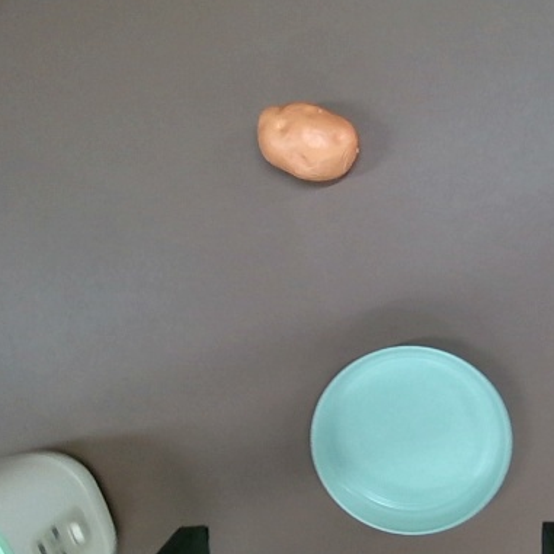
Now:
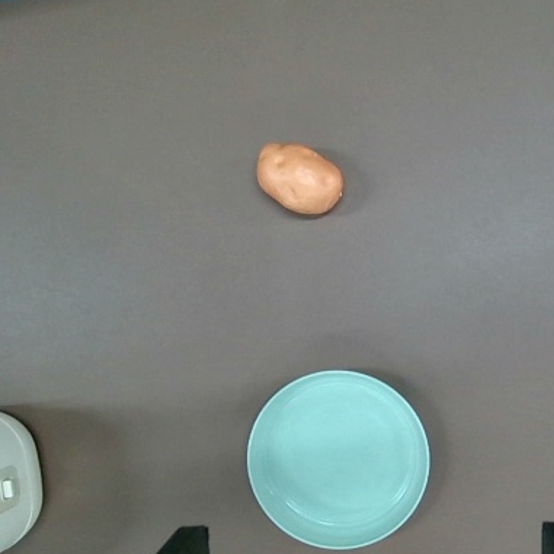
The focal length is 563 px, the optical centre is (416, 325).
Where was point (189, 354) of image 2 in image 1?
[229, 357]
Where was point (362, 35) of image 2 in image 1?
out of view
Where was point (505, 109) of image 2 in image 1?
[528, 11]
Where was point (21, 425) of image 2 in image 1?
[75, 462]
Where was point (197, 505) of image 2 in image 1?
[271, 511]
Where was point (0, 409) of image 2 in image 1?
[50, 449]
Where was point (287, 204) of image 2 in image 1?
[299, 173]
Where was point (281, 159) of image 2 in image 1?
[283, 123]
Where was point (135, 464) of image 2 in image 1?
[200, 481]
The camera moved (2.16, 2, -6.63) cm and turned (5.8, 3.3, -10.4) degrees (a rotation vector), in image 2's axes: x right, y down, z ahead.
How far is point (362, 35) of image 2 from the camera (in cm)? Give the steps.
In image 1: out of view, so can't triangulate
Estimated depth ≈ 61.2 cm
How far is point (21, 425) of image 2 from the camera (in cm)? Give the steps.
In image 1: (75, 462)
Lens distortion: too large to triangulate
Estimated depth ≈ 61.6 cm
